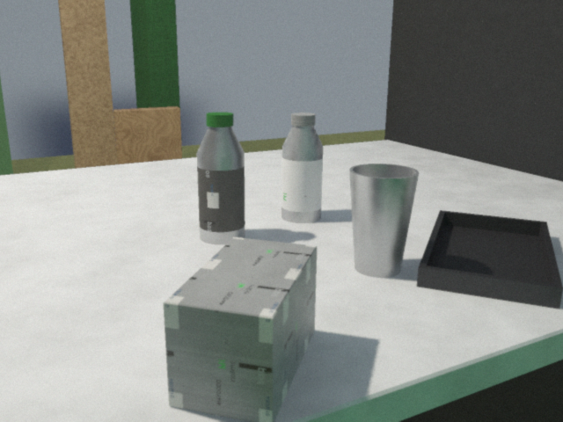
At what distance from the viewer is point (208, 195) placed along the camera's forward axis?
0.612m

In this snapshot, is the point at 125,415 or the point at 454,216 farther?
the point at 454,216

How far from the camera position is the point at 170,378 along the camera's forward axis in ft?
1.119

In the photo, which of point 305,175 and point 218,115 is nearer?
point 218,115

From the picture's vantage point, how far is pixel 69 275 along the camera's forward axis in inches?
21.25

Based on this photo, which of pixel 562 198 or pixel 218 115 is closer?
pixel 218 115

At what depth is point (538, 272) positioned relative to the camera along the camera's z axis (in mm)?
554

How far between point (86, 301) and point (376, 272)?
0.270 metres

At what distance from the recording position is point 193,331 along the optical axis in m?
0.327

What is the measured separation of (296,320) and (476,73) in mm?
846

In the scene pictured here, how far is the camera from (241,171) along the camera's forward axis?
61.7cm

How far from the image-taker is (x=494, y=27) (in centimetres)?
100.8

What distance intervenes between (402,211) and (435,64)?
726 millimetres

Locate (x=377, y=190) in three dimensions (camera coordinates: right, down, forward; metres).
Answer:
(0.088, -0.019, 0.510)

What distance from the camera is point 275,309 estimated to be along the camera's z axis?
0.318 meters

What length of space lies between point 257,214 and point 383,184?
263 mm

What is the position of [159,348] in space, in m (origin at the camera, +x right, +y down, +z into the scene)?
(-0.091, 0.103, 0.414)
